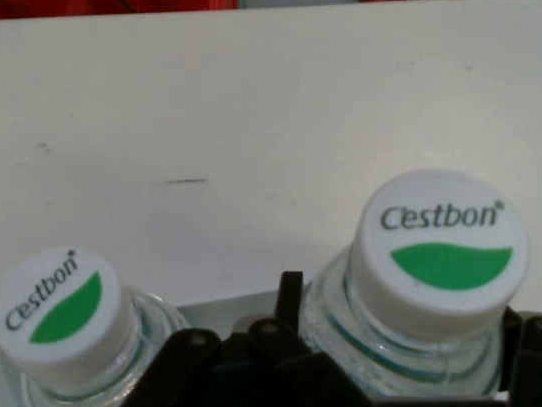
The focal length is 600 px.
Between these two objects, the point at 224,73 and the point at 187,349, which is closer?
the point at 187,349

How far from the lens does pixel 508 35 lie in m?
0.47

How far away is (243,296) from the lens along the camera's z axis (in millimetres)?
268

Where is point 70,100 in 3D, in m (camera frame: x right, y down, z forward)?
(-0.147, -0.076, 0.444)

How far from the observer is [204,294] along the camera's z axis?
35.8cm

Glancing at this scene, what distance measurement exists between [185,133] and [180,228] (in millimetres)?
77

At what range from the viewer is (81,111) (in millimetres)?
437

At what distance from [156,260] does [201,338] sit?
247mm

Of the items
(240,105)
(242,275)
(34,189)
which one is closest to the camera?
(242,275)

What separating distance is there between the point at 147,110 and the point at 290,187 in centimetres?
12.3

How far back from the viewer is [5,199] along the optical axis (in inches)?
15.69

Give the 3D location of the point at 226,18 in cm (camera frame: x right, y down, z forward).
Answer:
(-3.6, -14.9, 48.6)

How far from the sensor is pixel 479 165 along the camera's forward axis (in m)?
0.40

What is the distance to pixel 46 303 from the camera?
0.476ft

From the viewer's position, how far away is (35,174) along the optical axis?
0.41 metres

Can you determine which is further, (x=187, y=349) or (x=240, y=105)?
(x=240, y=105)

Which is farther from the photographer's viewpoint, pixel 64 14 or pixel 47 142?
pixel 64 14

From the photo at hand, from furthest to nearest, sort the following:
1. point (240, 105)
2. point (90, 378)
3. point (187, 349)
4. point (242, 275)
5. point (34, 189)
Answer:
point (240, 105) > point (34, 189) > point (242, 275) > point (90, 378) > point (187, 349)

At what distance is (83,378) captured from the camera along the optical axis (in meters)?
0.15

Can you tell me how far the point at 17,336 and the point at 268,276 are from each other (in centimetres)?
22.9

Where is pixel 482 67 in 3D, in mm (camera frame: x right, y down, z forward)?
(156, -101, 450)

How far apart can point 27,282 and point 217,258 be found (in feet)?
0.74

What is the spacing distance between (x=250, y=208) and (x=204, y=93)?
107mm
